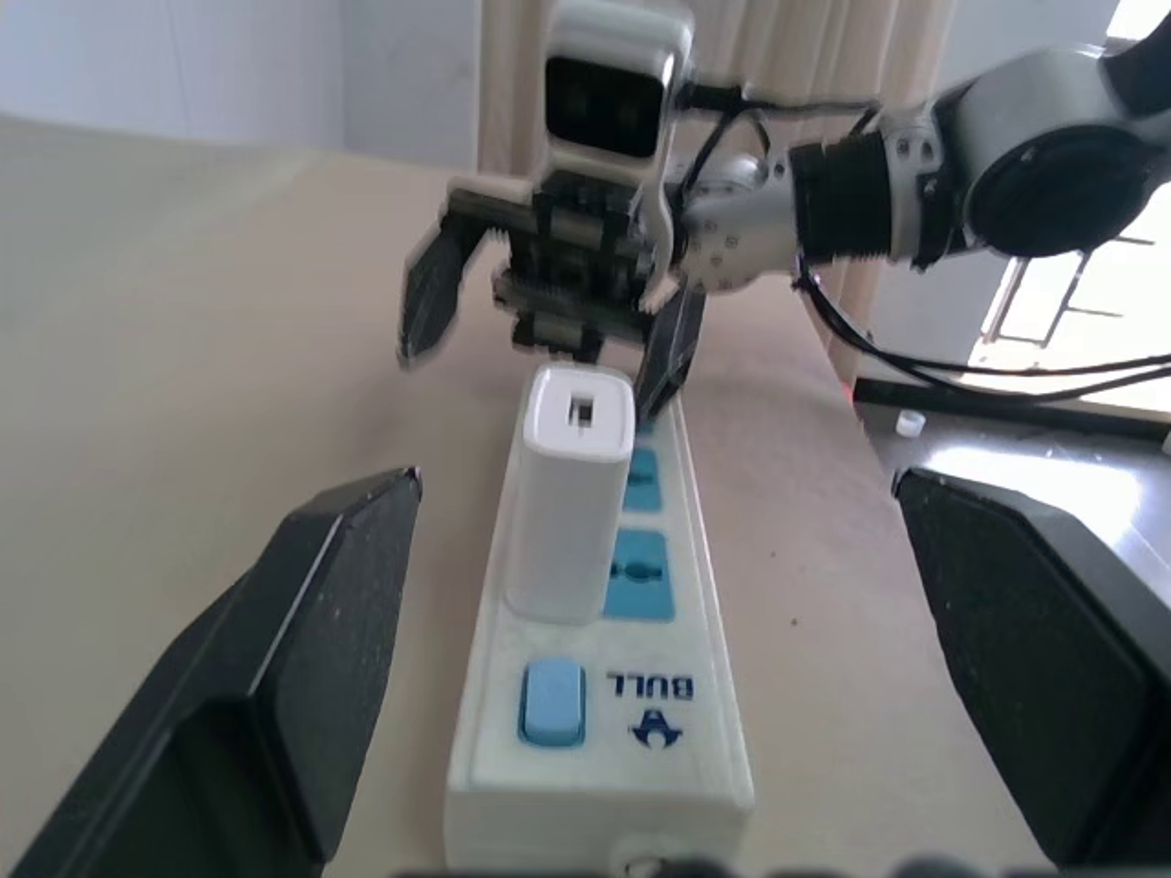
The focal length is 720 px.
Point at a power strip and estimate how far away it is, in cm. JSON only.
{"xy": [619, 776], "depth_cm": 13.6}
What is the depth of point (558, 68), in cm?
23.0
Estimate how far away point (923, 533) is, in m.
0.096
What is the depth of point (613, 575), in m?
0.183
